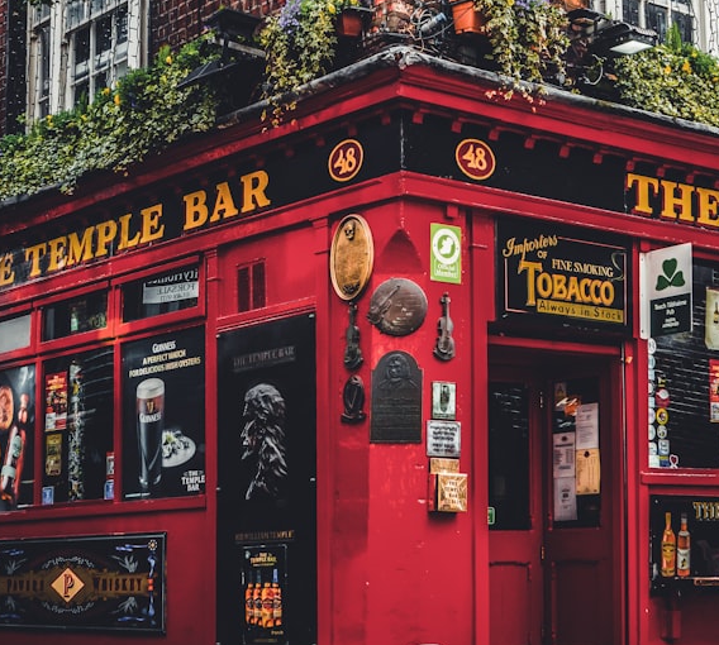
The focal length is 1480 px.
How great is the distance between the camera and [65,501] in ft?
42.6

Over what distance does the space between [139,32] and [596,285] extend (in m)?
4.92

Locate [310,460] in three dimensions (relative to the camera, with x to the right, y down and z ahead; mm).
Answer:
(-335, 954, 10223)

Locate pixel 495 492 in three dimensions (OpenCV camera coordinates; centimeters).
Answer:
(102, 127, 1107)

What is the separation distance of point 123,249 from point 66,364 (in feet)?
4.50

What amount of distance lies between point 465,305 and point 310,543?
6.36 feet

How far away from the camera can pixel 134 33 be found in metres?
13.1

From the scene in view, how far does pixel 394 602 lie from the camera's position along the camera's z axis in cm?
958

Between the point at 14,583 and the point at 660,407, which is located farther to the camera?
the point at 14,583

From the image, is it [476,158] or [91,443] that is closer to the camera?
[476,158]

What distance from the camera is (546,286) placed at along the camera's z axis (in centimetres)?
1045

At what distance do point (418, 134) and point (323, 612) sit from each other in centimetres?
326

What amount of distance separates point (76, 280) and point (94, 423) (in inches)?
50.0

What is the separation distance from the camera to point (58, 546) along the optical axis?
42.0 ft

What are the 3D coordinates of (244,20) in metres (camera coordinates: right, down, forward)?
(-0.84, -2.21, 10.80)

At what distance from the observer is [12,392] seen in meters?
13.9

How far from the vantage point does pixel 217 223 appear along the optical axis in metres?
11.4

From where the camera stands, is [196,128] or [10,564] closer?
[196,128]

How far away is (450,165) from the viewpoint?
1004 cm

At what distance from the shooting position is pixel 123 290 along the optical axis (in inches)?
490

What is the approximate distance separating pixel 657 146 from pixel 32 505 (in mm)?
6375
